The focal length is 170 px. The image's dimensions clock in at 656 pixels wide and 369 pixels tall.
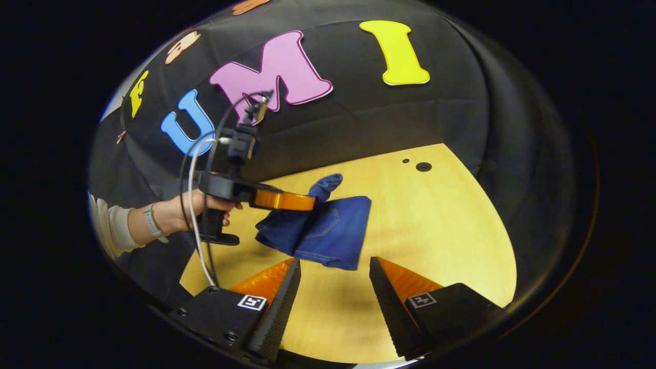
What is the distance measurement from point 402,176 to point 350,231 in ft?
0.857

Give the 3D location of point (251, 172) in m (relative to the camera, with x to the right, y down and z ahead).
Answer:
(-0.376, -0.086, 0.732)

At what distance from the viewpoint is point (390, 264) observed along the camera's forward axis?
11.9 cm

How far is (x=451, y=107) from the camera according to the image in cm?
38.2

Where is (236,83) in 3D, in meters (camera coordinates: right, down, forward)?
(-0.311, -0.397, 0.374)

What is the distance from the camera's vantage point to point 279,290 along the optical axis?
86 millimetres

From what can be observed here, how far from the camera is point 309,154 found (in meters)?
0.628

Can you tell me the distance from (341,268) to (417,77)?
2.063ft

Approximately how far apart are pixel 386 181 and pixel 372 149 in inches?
7.17

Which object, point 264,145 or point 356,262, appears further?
point 264,145

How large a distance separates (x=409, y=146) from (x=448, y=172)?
20.9 centimetres

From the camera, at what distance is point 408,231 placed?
12.89 inches

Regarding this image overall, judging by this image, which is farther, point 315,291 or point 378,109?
point 378,109

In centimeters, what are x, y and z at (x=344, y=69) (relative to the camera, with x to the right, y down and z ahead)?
(4.5, -38.8, 35.4)

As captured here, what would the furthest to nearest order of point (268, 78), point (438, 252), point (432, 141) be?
point (432, 141)
point (268, 78)
point (438, 252)

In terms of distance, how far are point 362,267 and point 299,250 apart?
0.162 meters

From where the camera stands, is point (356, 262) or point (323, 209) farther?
point (323, 209)

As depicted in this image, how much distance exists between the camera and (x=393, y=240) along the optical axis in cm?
32.8

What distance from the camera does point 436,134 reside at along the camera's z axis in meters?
0.489

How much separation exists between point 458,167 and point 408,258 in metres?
0.365

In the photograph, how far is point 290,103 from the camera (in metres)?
0.452

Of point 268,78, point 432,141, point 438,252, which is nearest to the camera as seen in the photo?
point 438,252

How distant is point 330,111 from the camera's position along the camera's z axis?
478 millimetres
